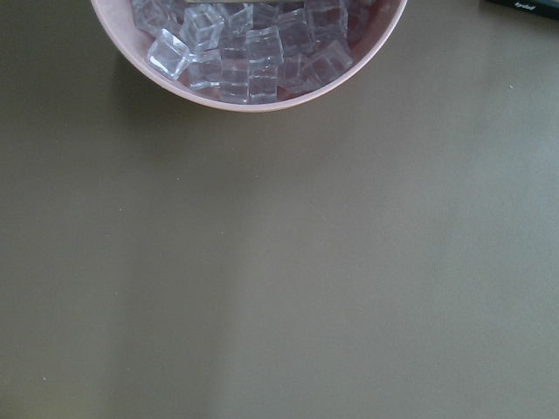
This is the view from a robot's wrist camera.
Of the two, the surface at (x=302, y=83) and the surface at (x=195, y=404), the farther is the surface at (x=195, y=404).
The real-world distance between the surface at (x=58, y=188) and the surface at (x=302, y=83) is approximately 8.5 in.
The z-distance from the camera to the surface at (x=58, y=188) is 12.9 in.
The estimated depth of the surface at (x=74, y=358) from the camera is 13.0 in.
The surface at (x=274, y=386) appears at a camera distance of 13.0 in.
In camera coordinates, the surface at (x=428, y=156) has a depth of 12.8 in.
